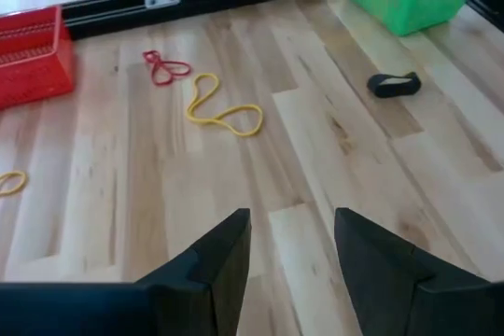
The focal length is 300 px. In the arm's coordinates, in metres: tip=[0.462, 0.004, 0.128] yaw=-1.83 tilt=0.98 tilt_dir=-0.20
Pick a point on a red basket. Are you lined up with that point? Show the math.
Red basket: pixel (27, 82)
Spot straight below the gripper: (300, 307)
Gap right in the picture: about -0.294 m
Gap up in the picture: about 0.230 m
Picture right, in the arm's axes = (cos(yaw), sin(yaw)) = (cos(-1.83), sin(-1.83)) = (-0.256, -0.967)
Picture up, in the arm's axes = (-sin(yaw), cos(yaw)) = (0.967, -0.256)
Move = gap right * picture right + gap up * picture up = -0.294 * (-0.256, -0.967) + 0.230 * (0.967, -0.256) = (0.298, 0.225) m
Goal = tip + move = (0.462, 0.004) + (0.298, 0.225) = (0.760, 0.229) m
Length of the move = sqrt(0.298^2 + 0.225^2) = 0.373 m
Lined up (within 0.02 m)? 0.373 >= 0.02, so no
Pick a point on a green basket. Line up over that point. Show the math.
Green basket: pixel (407, 15)
Spot straight below the gripper: (300, 307)
Gap right in the picture: about 0.149 m
Gap up in the picture: about 0.318 m
Picture right, in the arm's axes = (cos(yaw), sin(yaw)) = (cos(-1.83), sin(-1.83)) = (-0.256, -0.967)
Picture up, in the arm's axes = (-sin(yaw), cos(yaw)) = (0.967, -0.256)
Move = gap right * picture right + gap up * picture up = 0.149 * (-0.256, -0.967) + 0.318 * (0.967, -0.256) = (0.269, -0.225) m
Goal = tip + move = (0.462, 0.004) + (0.269, -0.225) = (0.731, -0.221) m
Length of the move = sqrt(0.269^2 + (-0.225)^2) = 0.351 m
Already lined up (within 0.02 m)? 0.351 >= 0.02, so no
